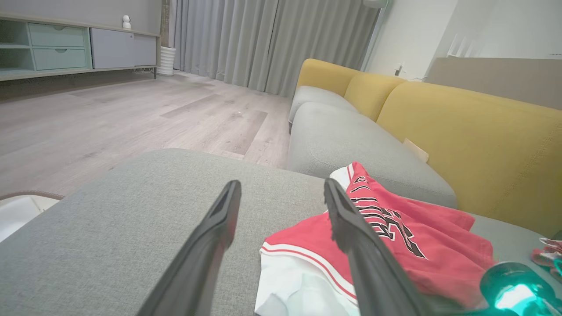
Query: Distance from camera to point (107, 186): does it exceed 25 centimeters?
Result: yes
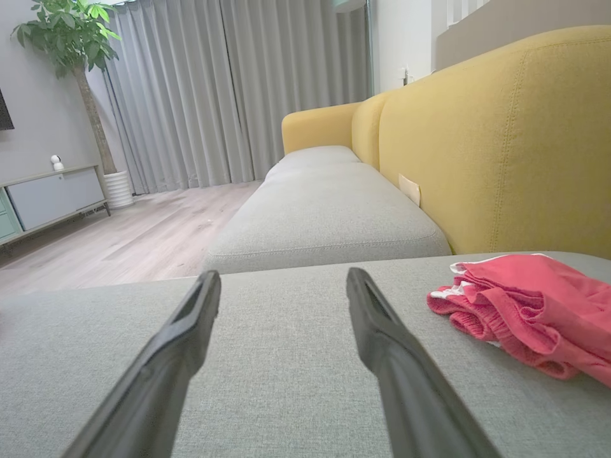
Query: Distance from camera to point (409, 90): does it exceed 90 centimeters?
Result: yes
